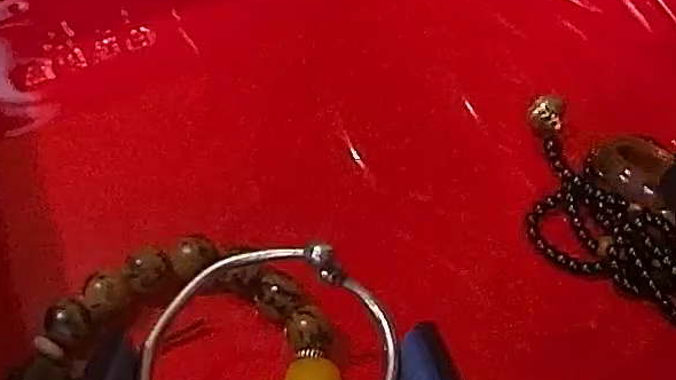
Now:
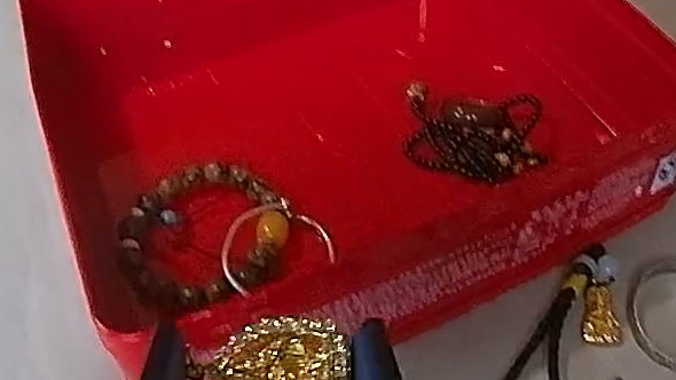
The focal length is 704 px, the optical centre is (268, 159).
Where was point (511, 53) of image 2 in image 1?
[669, 43]
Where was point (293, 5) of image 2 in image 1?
out of view
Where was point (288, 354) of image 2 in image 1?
moved
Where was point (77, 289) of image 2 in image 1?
out of view
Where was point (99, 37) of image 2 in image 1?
out of view
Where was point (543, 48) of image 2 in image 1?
out of view
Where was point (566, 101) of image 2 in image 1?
out of view
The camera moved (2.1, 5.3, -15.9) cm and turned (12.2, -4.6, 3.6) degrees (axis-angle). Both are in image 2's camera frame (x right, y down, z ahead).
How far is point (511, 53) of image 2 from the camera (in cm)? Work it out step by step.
Match in image 1: (669, 43)
Lens distortion: too large to triangulate
Depth by eye ≈ 36.3 cm
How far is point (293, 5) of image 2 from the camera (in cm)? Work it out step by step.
Match in image 1: out of view, so can't triangulate
Depth by eye ≈ 40.5 cm
